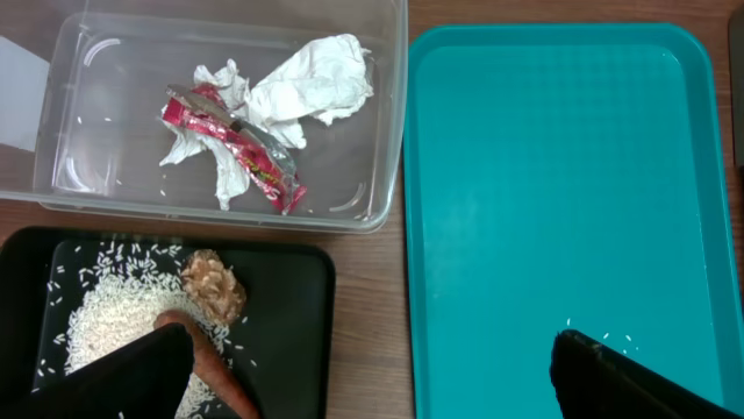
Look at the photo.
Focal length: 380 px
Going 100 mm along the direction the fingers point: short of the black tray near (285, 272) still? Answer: yes
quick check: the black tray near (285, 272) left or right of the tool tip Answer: left
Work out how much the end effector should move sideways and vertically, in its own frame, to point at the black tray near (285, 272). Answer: left: 80 mm, down: 131 mm
